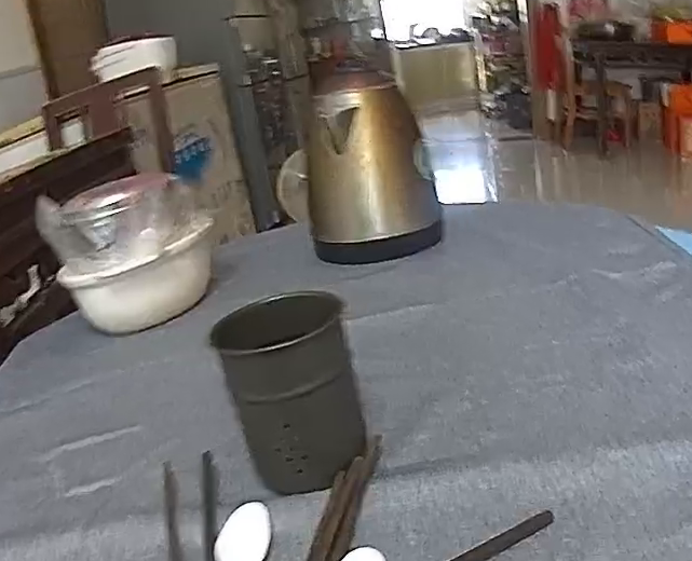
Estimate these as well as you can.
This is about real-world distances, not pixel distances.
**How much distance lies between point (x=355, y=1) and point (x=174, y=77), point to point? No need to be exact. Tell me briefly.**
Around 2540 mm.

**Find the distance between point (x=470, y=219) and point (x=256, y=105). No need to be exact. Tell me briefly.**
2432 mm

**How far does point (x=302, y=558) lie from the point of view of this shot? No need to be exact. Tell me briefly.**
It's 323 mm away.

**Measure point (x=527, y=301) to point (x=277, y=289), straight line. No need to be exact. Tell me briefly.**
About 269 mm.

